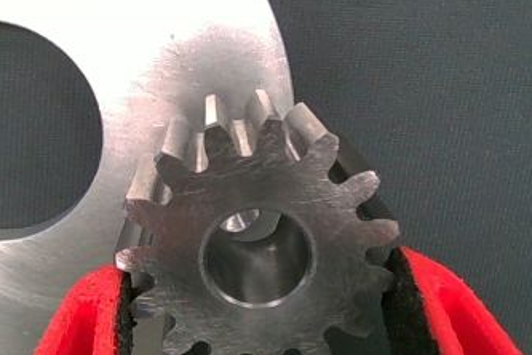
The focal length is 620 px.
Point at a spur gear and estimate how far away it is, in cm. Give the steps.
Location: (291, 231)
Opposite edges: (166, 334), (347, 148)
Apparent size = √((347 − 166)² + (334 − 148)²) = 260 px
Actual size ≈ 3.8 cm
Distance = focal length × actual size ÷ apparent size = 620 × 3.8 ÷ 260 = 9.1 cm
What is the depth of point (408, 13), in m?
0.14
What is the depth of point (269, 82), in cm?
13.5
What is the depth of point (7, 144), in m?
0.14
